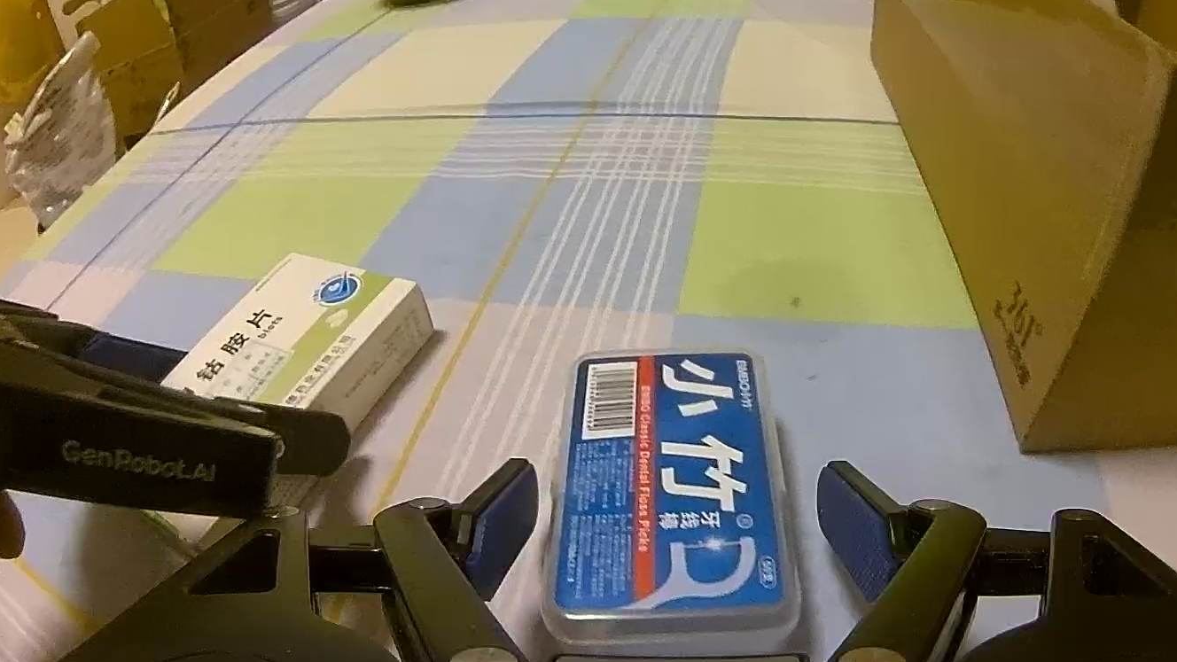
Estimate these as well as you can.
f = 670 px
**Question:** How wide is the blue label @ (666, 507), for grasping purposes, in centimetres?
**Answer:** about 4.0 centimetres

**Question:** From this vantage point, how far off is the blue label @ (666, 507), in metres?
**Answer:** about 0.123 metres

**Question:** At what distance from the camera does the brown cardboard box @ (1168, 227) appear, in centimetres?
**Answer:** about 12.5 centimetres

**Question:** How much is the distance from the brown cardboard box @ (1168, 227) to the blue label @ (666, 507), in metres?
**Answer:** about 0.131 metres

